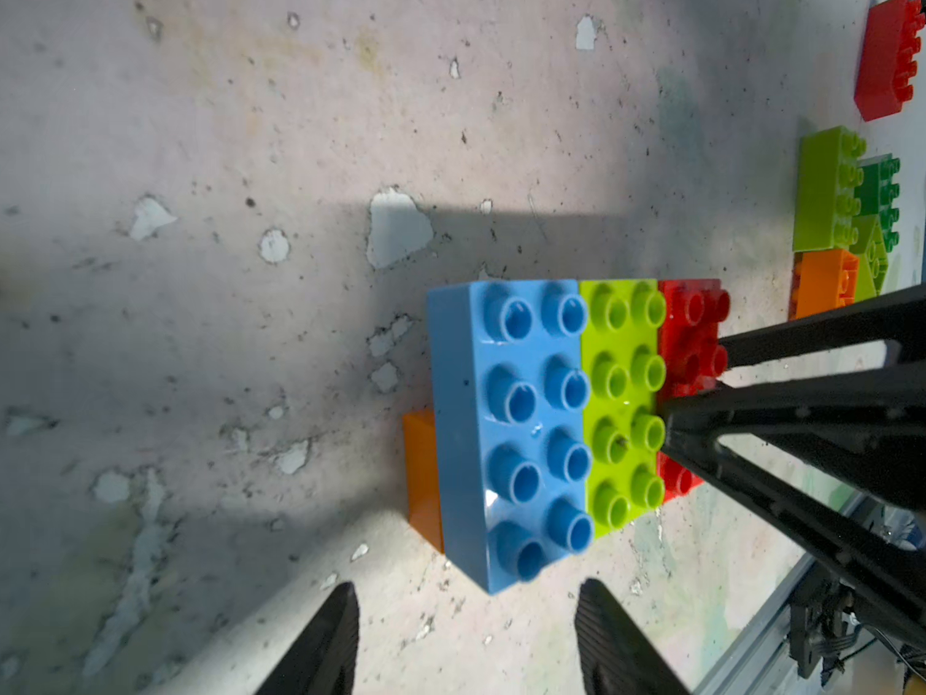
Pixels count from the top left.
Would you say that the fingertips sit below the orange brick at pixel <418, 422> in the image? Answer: yes
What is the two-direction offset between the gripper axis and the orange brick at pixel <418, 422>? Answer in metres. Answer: 0.014 m to the left and 0.022 m up
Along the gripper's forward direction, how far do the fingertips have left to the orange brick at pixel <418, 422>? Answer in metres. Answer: 0.028 m
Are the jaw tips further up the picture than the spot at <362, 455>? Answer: no
